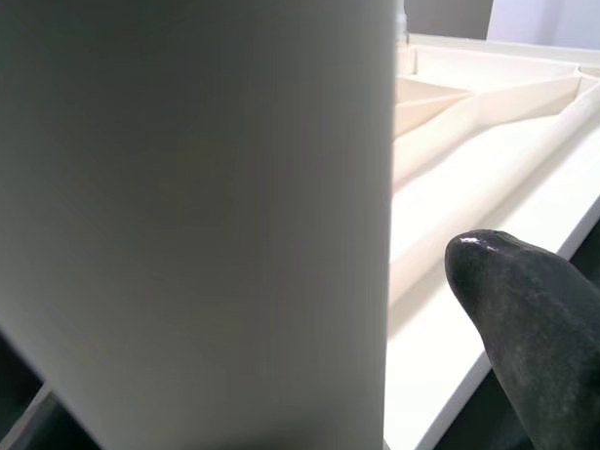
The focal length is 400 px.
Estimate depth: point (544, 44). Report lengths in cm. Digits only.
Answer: 56.3
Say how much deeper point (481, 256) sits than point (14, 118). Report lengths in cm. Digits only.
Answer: 4.7
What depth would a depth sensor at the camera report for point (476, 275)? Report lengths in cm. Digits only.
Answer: 8.1
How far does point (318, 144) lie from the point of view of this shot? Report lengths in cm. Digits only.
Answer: 4.3
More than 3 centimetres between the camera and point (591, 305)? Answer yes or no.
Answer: Yes
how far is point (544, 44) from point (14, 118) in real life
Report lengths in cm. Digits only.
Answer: 69.7
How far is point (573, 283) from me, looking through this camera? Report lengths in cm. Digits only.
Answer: 6.7
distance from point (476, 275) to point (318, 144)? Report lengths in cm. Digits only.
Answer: 5.5
